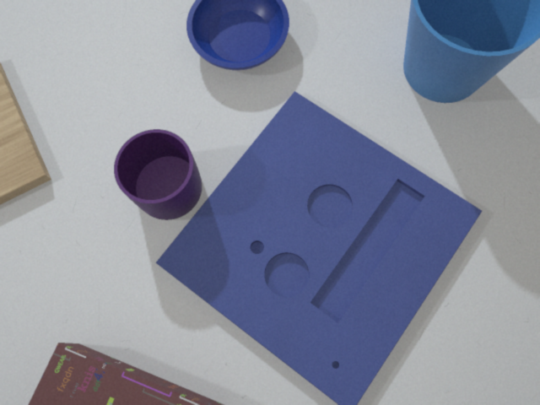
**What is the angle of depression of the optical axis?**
73 deg.

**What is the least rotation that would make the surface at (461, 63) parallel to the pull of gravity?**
9 deg.

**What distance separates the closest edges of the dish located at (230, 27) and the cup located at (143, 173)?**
0.076m.

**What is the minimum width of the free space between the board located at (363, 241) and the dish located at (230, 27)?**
0.032m.

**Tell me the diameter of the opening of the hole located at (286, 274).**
0.032m.

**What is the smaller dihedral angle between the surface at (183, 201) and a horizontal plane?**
89 deg.

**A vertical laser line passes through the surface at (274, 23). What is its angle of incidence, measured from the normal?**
45 deg.

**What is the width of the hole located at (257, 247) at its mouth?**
0.010m.

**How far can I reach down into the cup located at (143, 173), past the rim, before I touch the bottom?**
0.041m.

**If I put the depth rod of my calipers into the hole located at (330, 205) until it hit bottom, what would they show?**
0.003m.

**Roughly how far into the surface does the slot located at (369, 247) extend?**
0.005m.

